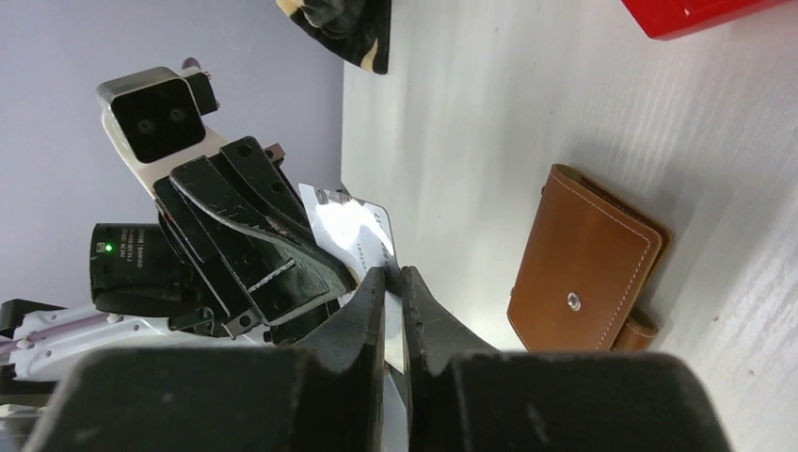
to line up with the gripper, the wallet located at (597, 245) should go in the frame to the left.
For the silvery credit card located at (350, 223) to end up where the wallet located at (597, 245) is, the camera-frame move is 0.109 metres right, 0.010 metres down and 0.034 metres forward.
